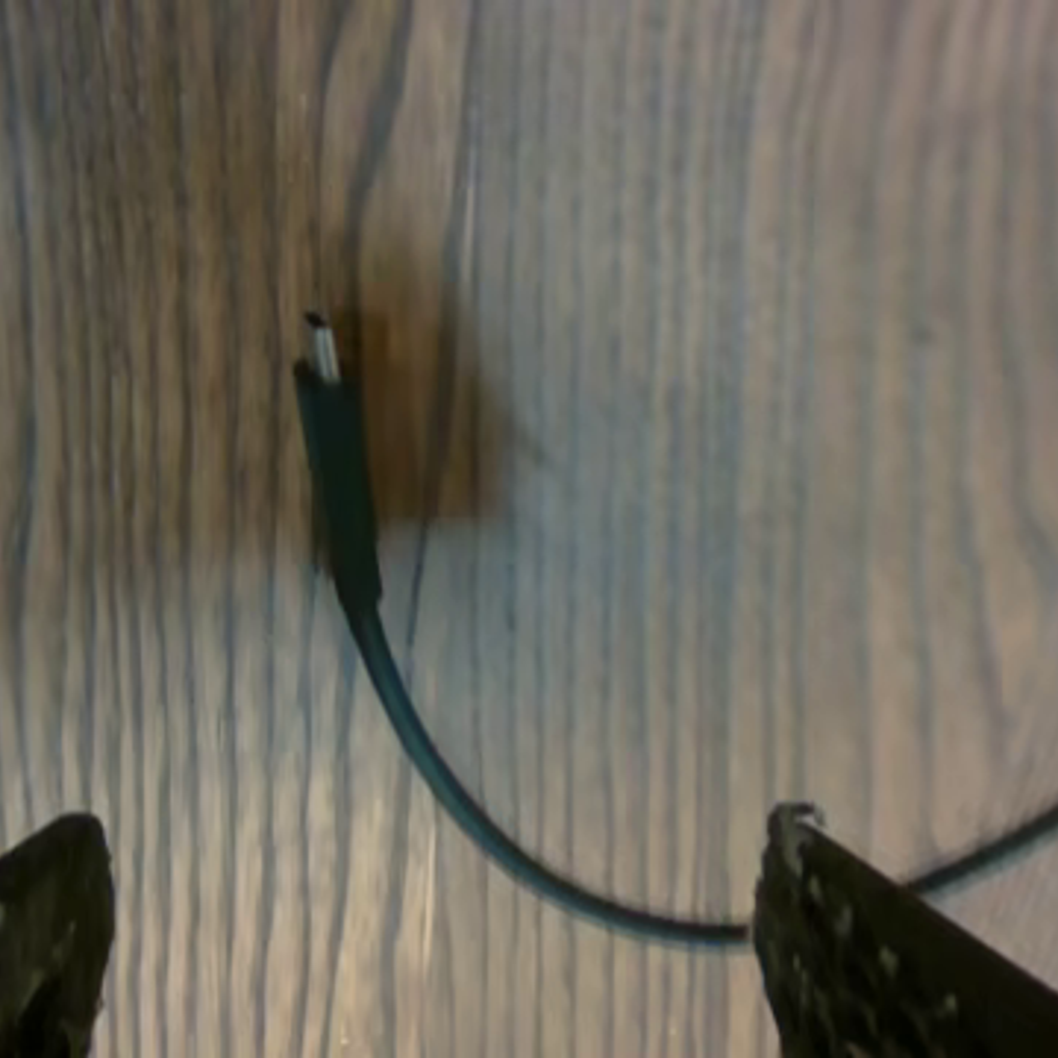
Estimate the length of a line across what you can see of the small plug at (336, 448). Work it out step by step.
Actual size ≈ 4.2 cm
Endpoints: (317, 314), (359, 608)
Size in pixels = sqrt((359 - 317)^2 + (608 - 314)^2) = 297 px
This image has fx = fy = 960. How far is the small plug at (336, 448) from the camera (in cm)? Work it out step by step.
Depth = focal length * actual size / size in pixels = 960 * 4.2 / 297 = 13.6 cm
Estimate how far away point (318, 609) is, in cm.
13.8
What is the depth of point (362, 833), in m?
0.155
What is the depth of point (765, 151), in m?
0.130
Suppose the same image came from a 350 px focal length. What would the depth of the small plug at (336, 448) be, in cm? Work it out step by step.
Depth = focal length * actual size / size in pixels = 350 * 4.2 / 297 = 4.9 cm
